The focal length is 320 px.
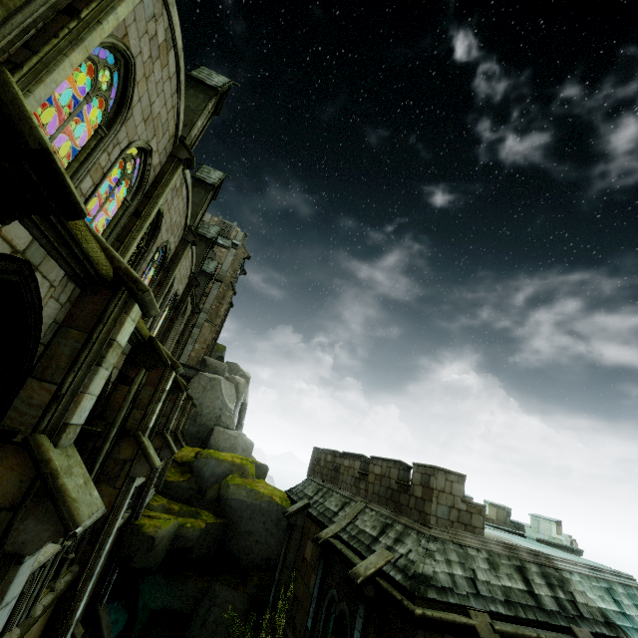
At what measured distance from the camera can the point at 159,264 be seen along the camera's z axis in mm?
16297

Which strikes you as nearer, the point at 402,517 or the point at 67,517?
the point at 67,517

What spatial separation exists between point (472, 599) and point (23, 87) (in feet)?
50.1

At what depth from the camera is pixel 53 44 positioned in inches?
214

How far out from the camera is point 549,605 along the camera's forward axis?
9.88 meters

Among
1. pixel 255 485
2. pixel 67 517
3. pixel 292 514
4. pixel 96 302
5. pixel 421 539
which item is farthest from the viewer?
pixel 255 485

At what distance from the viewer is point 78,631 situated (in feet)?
32.4

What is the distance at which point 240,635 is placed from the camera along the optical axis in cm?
1608

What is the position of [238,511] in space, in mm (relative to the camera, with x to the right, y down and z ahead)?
(-4894, 11763, 19453)

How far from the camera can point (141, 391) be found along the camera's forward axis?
941 centimetres

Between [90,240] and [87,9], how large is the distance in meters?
5.51

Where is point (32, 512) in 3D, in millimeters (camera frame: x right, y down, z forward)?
(-3101, 2098, 3451)

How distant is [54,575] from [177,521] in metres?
9.57

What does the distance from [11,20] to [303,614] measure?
19899mm

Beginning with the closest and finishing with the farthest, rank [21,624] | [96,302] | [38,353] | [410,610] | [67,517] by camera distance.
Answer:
[67,517]
[38,353]
[96,302]
[21,624]
[410,610]

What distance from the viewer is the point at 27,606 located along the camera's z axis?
5.50 meters

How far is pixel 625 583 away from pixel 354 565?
10.4m

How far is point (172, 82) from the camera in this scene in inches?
413

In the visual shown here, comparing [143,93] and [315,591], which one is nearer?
[143,93]

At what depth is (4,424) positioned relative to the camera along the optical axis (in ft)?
11.9

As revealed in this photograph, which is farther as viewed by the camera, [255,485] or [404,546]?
[255,485]

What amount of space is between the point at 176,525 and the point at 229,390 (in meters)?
16.6

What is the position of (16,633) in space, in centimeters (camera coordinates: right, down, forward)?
(-495, 514, 521)
